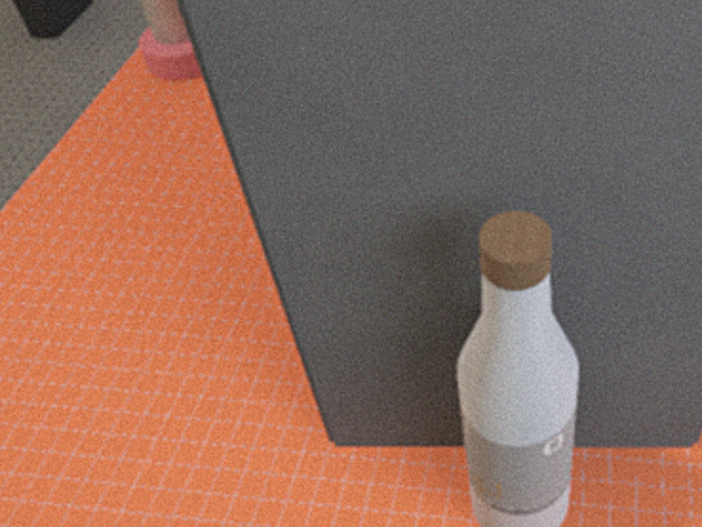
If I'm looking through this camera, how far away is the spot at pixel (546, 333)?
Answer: The camera is 34.2cm from the spot at pixel (546, 333).
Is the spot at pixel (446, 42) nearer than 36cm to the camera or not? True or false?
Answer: true
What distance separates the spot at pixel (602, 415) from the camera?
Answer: It's about 46.1cm away.
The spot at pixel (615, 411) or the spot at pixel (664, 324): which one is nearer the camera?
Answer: It looks like the spot at pixel (664, 324) is nearer.
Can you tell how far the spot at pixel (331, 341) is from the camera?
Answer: The camera is 44.1cm from the spot at pixel (331, 341).
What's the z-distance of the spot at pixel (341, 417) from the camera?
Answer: 49.9cm.
